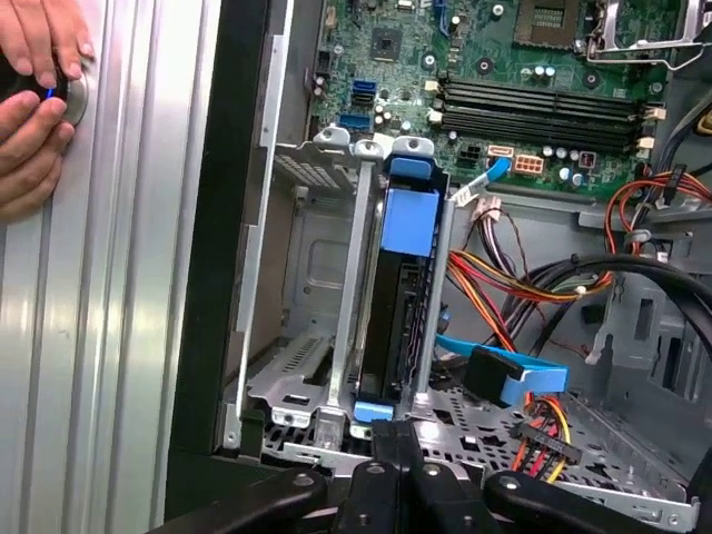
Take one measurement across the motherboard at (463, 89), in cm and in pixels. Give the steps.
Actual size ~ 24.1 cm
Edges: (313, 79), (661, 103)
Apparent size = sqrt((661 - 313)**2 + (103 - 79)**2) = 349 px
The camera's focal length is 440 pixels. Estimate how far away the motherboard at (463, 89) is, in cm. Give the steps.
Depth = focal length * actual size / apparent size = 440 * 24.1 / 349 = 30.4 cm
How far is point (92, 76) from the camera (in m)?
0.356
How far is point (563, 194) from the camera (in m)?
0.322
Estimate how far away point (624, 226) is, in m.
0.299
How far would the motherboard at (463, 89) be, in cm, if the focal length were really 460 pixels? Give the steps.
Depth = focal length * actual size / apparent size = 460 * 24.1 / 349 = 31.8 cm
